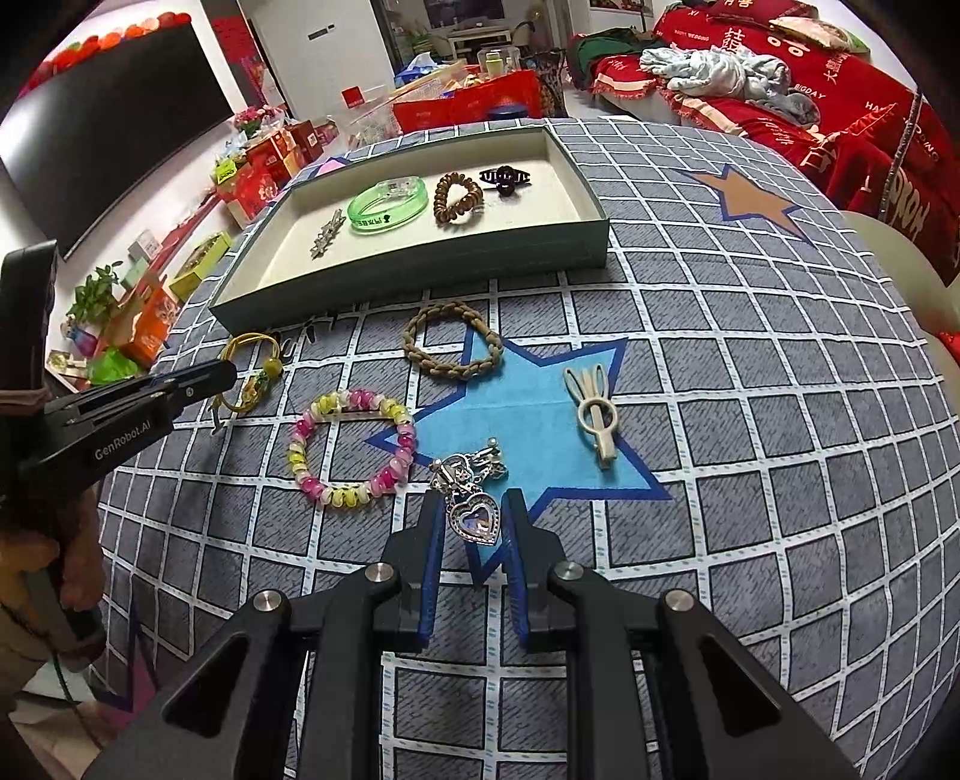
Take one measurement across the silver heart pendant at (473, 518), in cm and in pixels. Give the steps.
Physical size: about 1.7 cm
Edges: (473, 494), (473, 542)
Apparent size = 542 - 494 = 48 px
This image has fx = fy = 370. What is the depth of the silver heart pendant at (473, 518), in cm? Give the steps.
Depth = focal length * physical size / apparent size = 370 * 1.7 / 48 = 13.1 cm
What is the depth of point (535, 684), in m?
0.110
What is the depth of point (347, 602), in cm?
6.8
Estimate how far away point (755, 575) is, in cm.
10.9
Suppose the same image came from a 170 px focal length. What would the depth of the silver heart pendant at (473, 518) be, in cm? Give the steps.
Depth = focal length * physical size / apparent size = 170 * 1.7 / 48 = 6.0 cm
